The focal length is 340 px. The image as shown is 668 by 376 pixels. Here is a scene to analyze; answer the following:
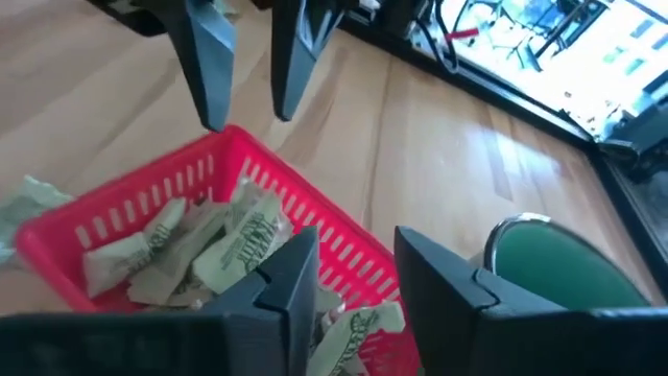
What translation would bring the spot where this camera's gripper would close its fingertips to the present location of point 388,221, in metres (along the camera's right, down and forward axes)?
(0.035, 0.010, 0.162)

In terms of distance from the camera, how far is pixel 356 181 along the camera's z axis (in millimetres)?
286

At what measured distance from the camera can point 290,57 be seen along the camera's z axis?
0.481ft

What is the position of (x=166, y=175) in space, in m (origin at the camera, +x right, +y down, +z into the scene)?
(-0.080, -0.005, 0.165)

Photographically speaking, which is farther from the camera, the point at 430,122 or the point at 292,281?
the point at 430,122

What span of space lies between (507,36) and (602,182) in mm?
3656

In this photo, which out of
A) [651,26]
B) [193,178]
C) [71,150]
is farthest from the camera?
[651,26]

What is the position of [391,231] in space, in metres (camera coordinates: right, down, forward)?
(0.047, 0.035, 0.266)

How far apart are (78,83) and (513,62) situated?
3740 millimetres

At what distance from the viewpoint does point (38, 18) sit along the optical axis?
259mm

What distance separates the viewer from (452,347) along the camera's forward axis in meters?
0.070

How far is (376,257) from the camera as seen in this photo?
17.9cm

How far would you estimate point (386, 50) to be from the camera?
46.4cm

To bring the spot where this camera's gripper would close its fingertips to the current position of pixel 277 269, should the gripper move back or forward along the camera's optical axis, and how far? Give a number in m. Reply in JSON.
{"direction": "back", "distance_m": 0.035}

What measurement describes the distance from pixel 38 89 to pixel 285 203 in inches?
7.22

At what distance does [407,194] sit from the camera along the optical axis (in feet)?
0.986

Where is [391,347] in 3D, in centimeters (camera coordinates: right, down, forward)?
(2.9, 7.7, 16.2)

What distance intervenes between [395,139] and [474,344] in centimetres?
29.6

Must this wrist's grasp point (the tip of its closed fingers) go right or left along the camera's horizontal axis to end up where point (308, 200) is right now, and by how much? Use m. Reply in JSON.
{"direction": "left", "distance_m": 0.023}

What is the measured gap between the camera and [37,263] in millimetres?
116

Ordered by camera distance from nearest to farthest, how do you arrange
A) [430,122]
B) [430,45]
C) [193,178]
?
[193,178]
[430,122]
[430,45]

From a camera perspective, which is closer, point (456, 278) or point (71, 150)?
point (456, 278)

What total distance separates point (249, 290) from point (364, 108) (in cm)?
31.7

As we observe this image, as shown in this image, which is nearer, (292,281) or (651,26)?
(292,281)

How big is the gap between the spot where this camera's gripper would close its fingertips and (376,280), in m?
0.084

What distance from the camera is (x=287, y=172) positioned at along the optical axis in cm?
18.3

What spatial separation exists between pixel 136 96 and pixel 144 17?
67 millimetres
